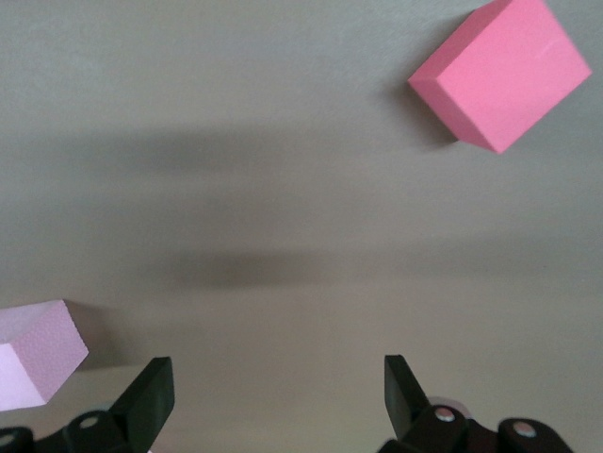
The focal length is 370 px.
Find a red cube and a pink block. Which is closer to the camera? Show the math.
Red cube: pixel (499, 71), depth: about 19.0 cm
Pink block: pixel (33, 355), depth: about 27.4 cm
Compare the depths: 19.0 < 27.4
Closer to the camera: red cube
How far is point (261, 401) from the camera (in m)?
0.350
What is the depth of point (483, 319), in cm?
31.3
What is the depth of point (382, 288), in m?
0.303
